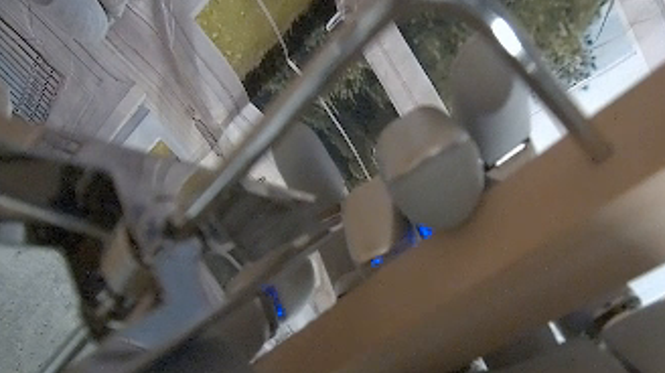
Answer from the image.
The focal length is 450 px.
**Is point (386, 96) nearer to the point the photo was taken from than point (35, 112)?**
Yes

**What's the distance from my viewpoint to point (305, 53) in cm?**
47.2 centimeters

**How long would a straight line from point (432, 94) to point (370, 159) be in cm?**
10.3 centimeters

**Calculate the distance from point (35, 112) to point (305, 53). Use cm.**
45.1 centimeters

